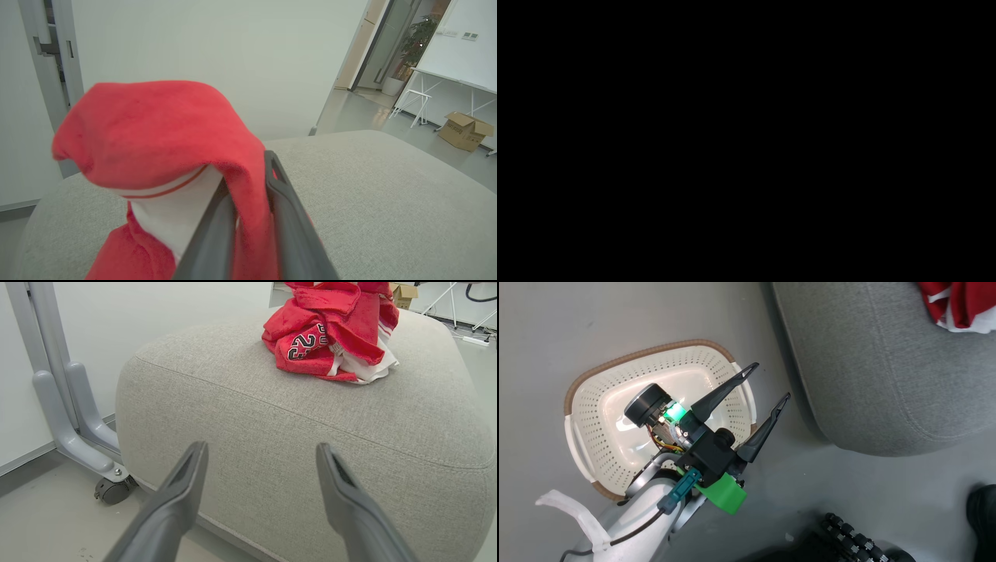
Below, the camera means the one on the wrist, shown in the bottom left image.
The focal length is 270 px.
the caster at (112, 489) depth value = 55.4 cm
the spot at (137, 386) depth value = 40.7 cm
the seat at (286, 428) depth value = 31.3 cm
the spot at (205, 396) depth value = 35.7 cm
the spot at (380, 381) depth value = 34.6 cm
